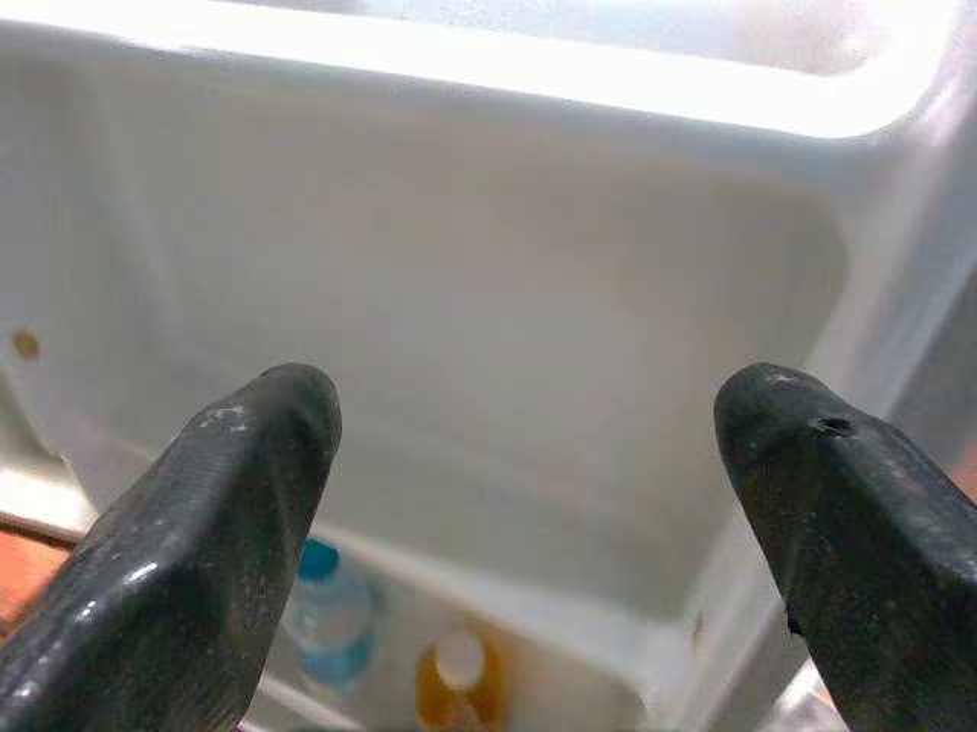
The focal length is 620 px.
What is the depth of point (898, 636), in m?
0.063
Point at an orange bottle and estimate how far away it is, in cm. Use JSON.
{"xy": [460, 671], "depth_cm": 38.3}
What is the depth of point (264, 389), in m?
0.085
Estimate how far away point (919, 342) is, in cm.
14.4
